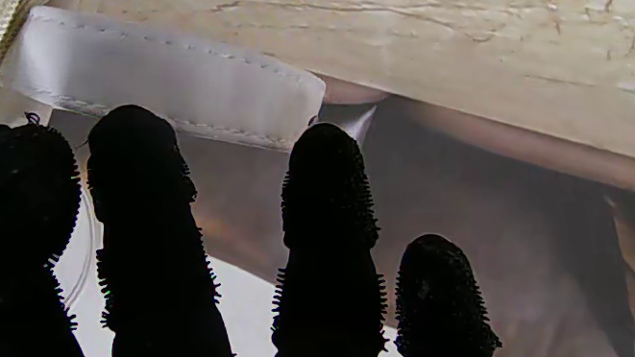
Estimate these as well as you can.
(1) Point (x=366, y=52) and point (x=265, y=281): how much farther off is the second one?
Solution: 0.099m
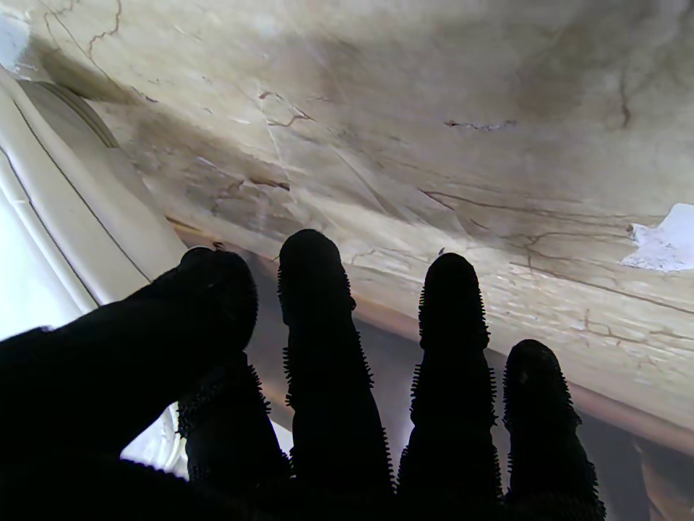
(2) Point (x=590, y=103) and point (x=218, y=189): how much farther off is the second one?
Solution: 0.228m
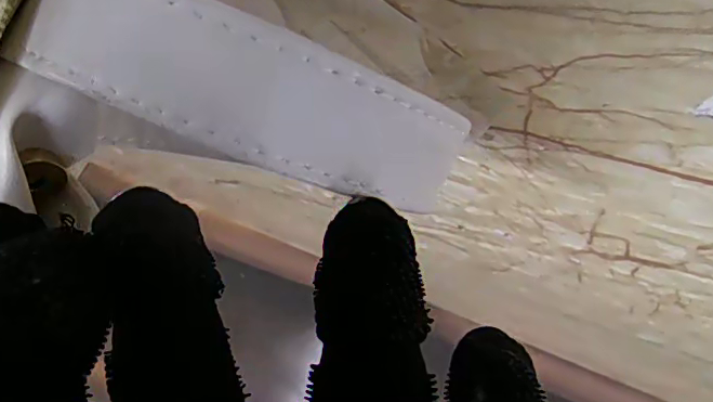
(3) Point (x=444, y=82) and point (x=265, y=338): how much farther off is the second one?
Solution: 0.357m
